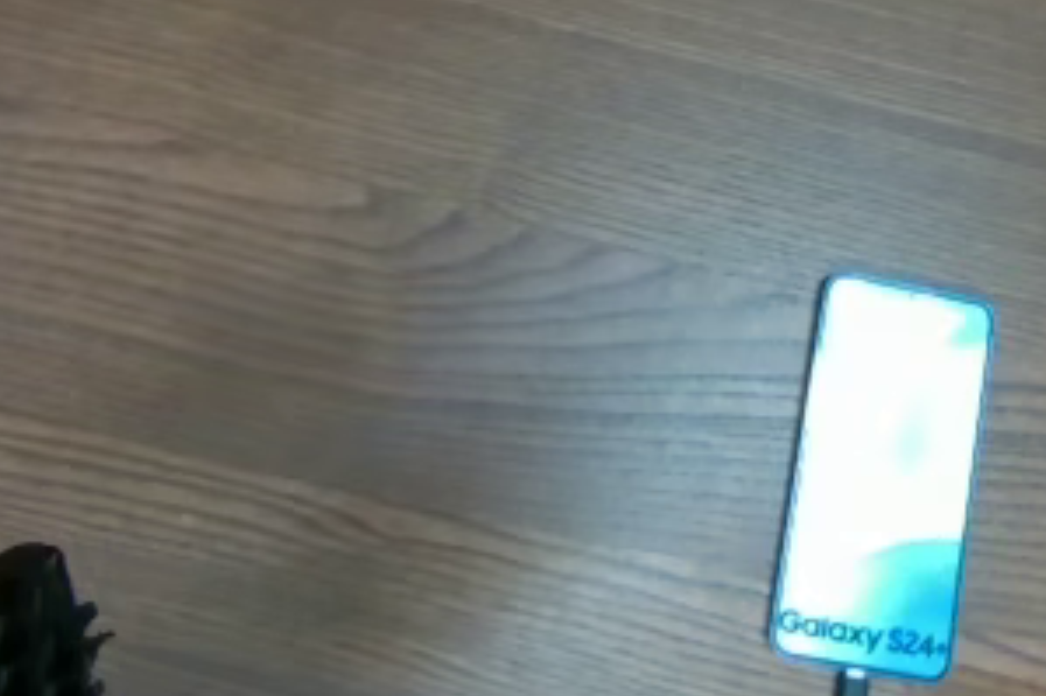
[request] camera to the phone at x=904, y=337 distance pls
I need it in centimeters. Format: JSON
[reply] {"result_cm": 48.6}
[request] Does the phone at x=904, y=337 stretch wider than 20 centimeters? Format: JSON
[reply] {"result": false}
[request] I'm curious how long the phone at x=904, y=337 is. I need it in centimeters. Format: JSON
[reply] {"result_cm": 15.8}
